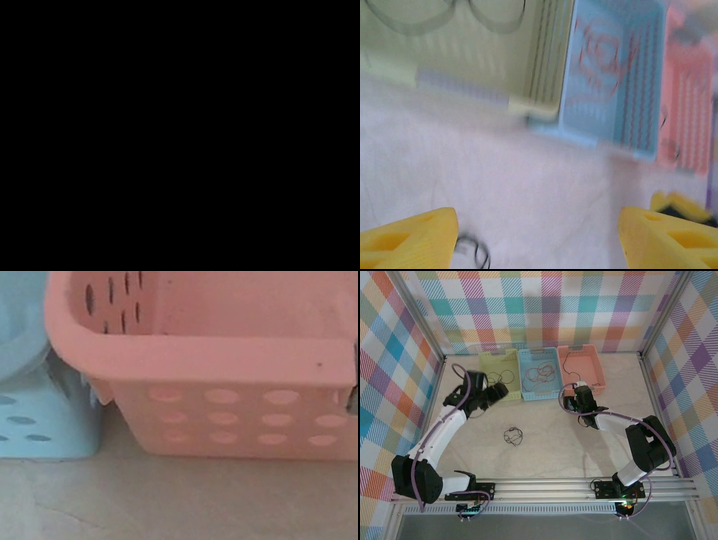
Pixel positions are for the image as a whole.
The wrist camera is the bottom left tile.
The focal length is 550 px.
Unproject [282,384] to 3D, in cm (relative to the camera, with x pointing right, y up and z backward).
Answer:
(2.0, 0.4, -10.7)

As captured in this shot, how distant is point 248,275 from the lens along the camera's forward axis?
218 millimetres

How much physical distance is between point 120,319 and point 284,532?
0.085 m

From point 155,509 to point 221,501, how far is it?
0.023 metres

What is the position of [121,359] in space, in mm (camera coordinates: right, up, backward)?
(-12, 9, -111)

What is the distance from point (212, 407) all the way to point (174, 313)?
80 mm

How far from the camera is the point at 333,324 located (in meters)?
0.205

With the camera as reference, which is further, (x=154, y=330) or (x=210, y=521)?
(x=154, y=330)

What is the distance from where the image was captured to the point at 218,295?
0.707 ft

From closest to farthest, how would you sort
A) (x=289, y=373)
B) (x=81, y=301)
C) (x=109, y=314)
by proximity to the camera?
(x=289, y=373) < (x=81, y=301) < (x=109, y=314)

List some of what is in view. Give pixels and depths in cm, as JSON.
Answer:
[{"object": "pink basket", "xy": [218, 410], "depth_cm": 14.7}]

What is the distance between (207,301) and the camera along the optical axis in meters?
0.215

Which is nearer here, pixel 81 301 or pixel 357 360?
pixel 357 360

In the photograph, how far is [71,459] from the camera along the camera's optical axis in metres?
0.195

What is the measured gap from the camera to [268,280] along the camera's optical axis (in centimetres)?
21.7

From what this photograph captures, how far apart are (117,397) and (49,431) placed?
3.5cm

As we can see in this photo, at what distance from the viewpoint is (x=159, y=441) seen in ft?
0.570

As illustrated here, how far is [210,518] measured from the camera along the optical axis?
0.181m
